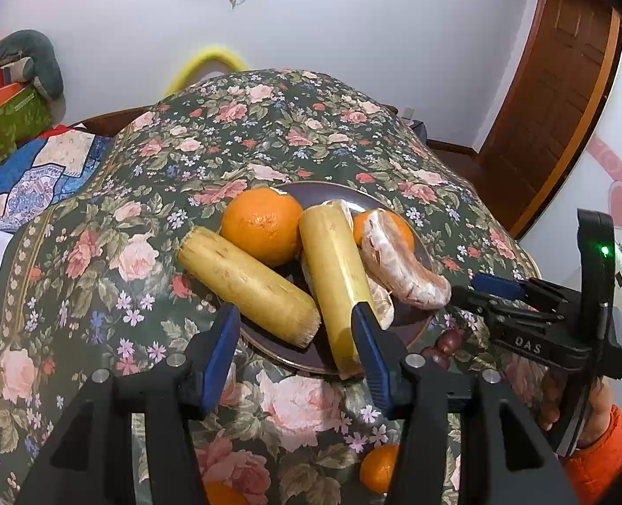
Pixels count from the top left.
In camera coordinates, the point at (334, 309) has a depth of 152 millimeters.
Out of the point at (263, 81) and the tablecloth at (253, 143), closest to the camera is the tablecloth at (253, 143).
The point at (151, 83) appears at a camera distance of 989 millimeters.
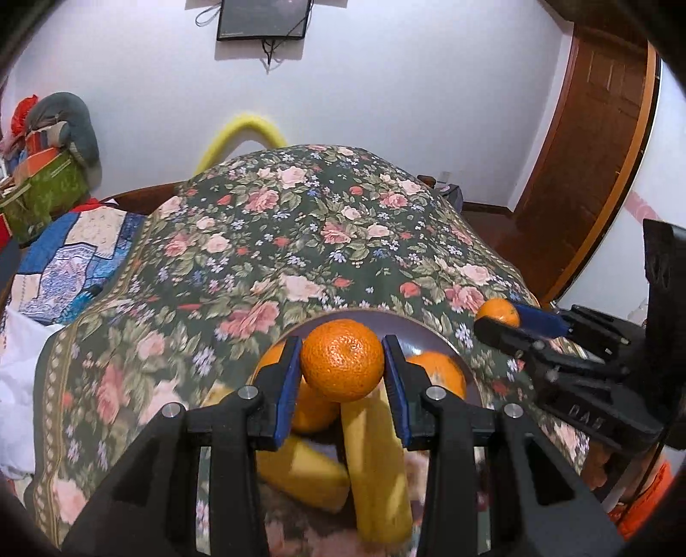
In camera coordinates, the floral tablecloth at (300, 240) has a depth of 384 millimeters.
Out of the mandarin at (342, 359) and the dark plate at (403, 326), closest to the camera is the mandarin.
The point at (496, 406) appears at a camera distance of 196 millimeters.
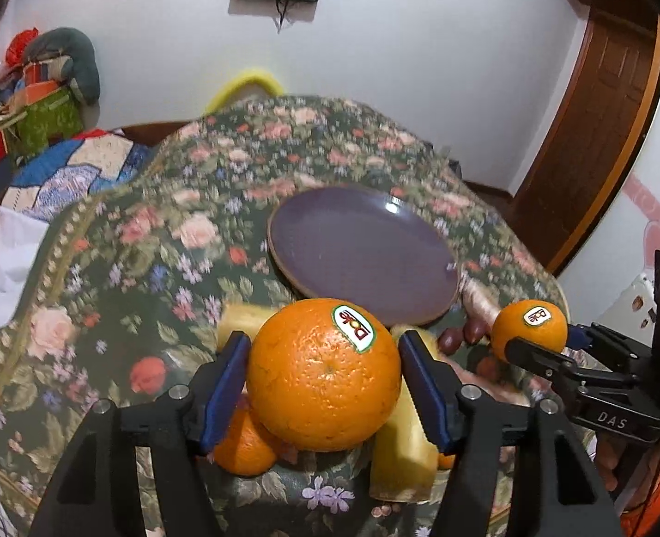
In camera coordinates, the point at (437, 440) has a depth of 63 millimeters.
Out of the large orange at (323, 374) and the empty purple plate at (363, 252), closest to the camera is the large orange.
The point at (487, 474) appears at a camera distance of 42 millimeters.
